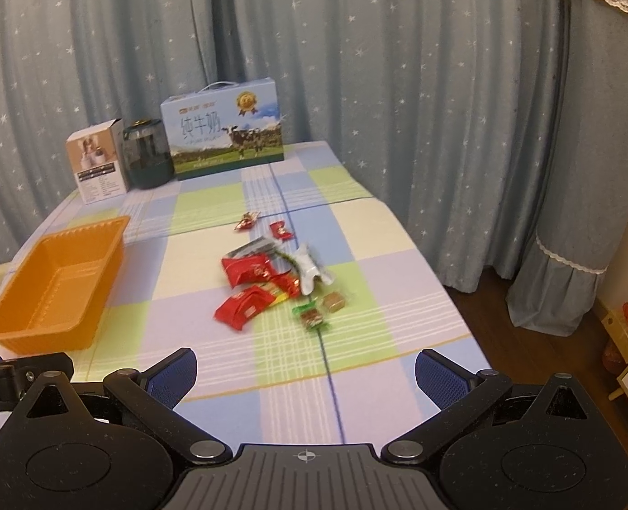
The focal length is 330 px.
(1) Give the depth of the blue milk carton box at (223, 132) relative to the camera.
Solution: About 751 mm.
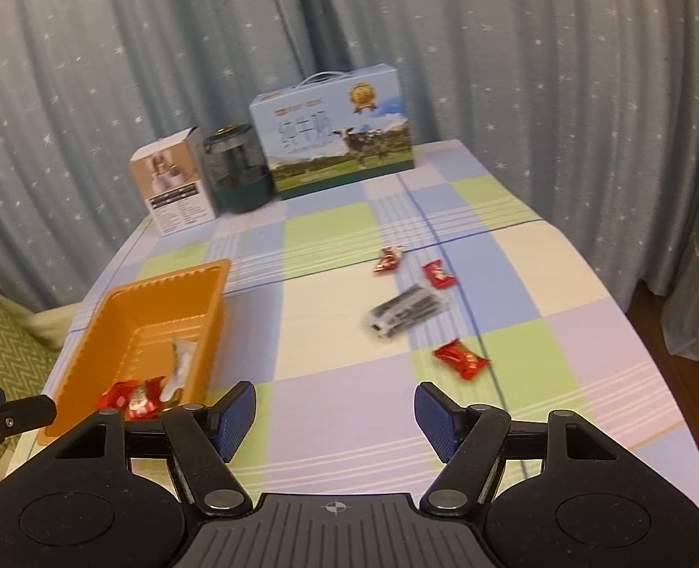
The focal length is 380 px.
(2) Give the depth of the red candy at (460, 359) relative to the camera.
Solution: About 343 mm.
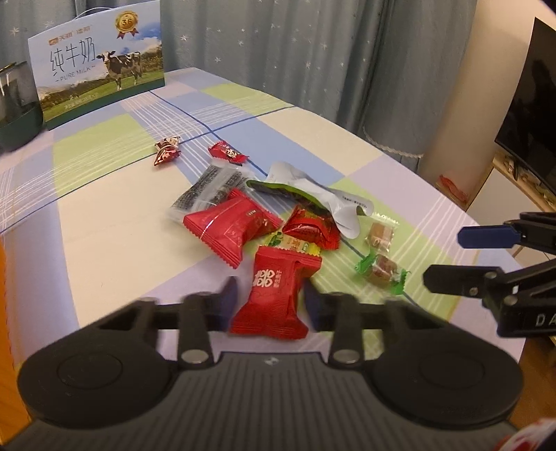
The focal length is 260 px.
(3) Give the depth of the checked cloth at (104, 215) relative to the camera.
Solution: About 215 mm.
